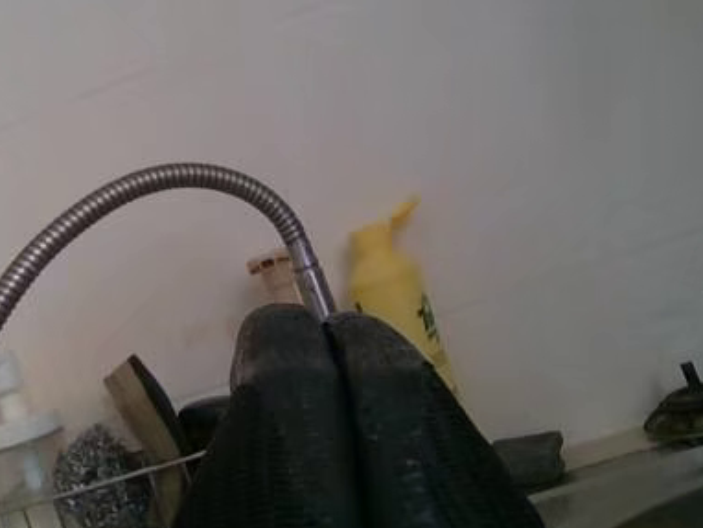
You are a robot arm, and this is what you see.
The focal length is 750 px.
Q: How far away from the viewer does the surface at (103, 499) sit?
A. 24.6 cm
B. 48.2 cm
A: B
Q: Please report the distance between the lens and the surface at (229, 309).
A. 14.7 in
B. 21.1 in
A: B
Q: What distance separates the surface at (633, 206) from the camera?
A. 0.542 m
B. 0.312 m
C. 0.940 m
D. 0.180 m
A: A
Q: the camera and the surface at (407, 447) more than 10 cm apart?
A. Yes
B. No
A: B
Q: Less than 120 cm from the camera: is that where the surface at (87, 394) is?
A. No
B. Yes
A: B
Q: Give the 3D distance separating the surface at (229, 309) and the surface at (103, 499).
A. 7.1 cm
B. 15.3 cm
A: B
